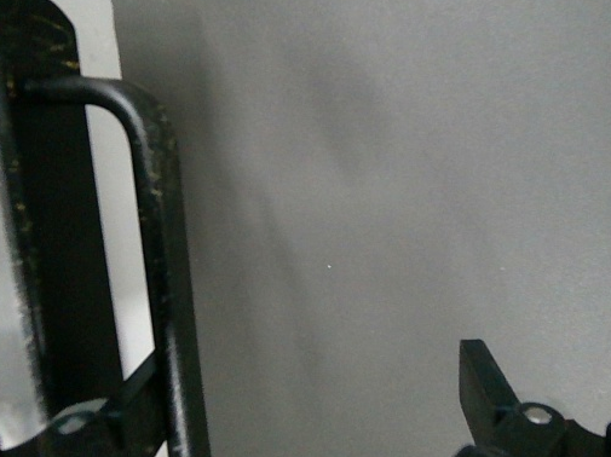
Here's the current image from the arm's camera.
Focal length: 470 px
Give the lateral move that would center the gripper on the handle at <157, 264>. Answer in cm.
3.8 centimeters to the left, more or less.

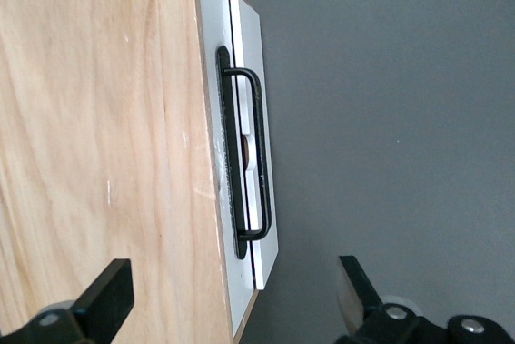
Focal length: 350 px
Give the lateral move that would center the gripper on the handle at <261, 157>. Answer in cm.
1.3 centimeters to the right, more or less.

